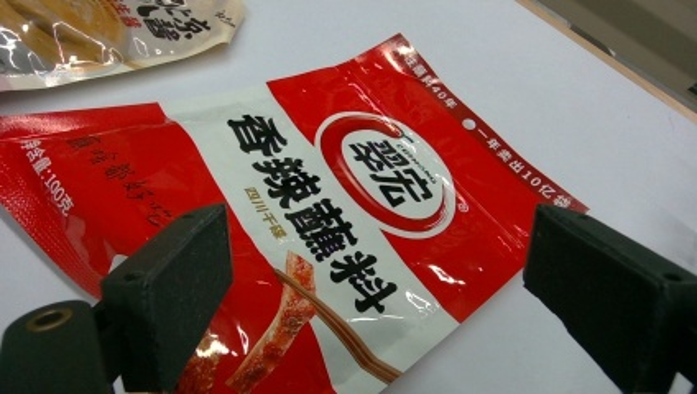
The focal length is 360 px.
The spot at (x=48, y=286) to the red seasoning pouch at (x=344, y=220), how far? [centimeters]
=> That's roughly 10.8 centimeters.
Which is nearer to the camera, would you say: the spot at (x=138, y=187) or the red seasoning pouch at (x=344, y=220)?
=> The spot at (x=138, y=187).
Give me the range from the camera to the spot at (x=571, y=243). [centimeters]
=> About 7.8 centimeters.
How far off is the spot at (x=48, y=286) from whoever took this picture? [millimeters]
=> The depth is 118 millimeters.
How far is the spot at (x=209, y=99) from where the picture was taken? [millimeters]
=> Maybe 179 millimeters.
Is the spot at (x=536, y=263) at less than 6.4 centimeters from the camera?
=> no
